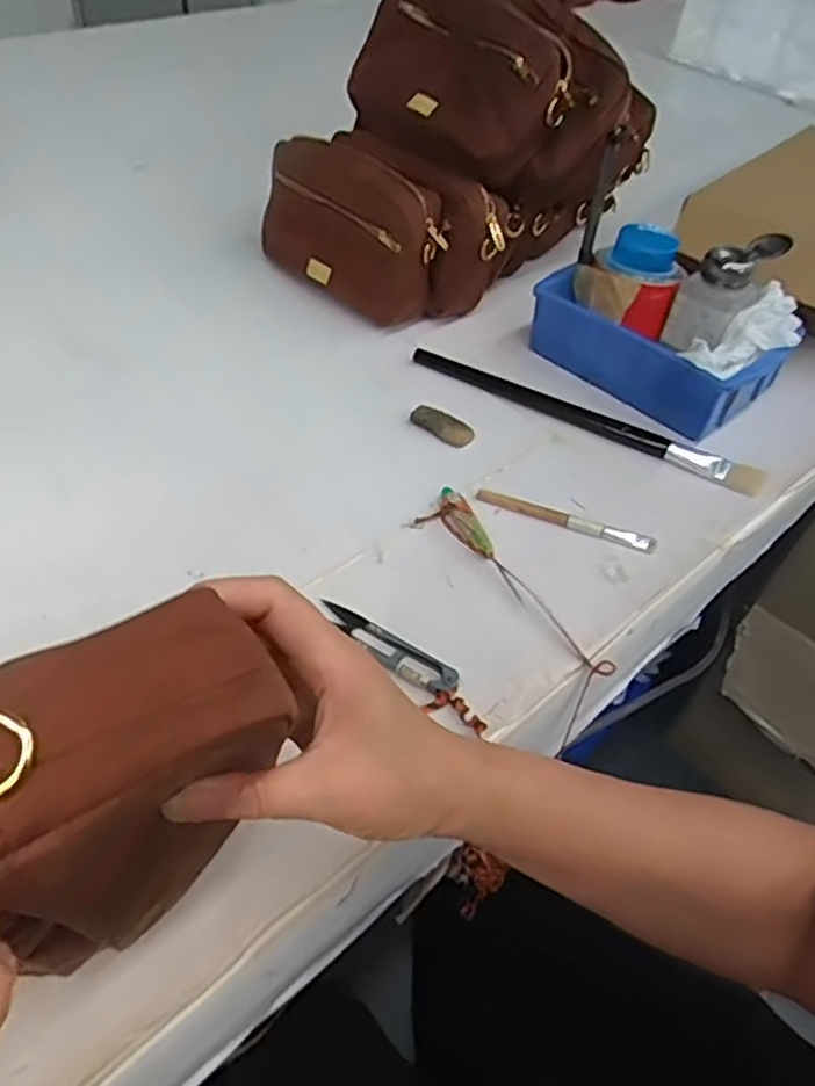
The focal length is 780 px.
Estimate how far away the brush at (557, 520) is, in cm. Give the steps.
Opposite edges: (476, 491), (655, 548)
Actual span parallel to the image plane ≈ 13.3 cm
Span in pixels = √((655 - 476)² + (548 - 491)²) = 188 px
Distance = focal length · actual span / span in pixels = 780 · 13.3 / 188 = 55.2 cm
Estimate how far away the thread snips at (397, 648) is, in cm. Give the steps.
Opposite edges: (322, 605), (459, 683)
Actual span parallel to the image plane ≈ 9.4 cm
Span in pixels = √((459 - 322)² + (683 - 605)²) = 158 px
Distance = focal length · actual span / span in pixels = 780 · 9.4 / 158 = 46.4 cm
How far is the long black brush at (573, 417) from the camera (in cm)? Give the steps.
Opposite edges: (413, 362), (762, 486)
Actual span parallel to the image plane ≈ 30.1 cm
Span in pixels = √((762 - 413)² + (486 - 362)²) = 370 px
Distance = focal length · actual span / span in pixels = 780 · 30.1 / 370 = 63.5 cm
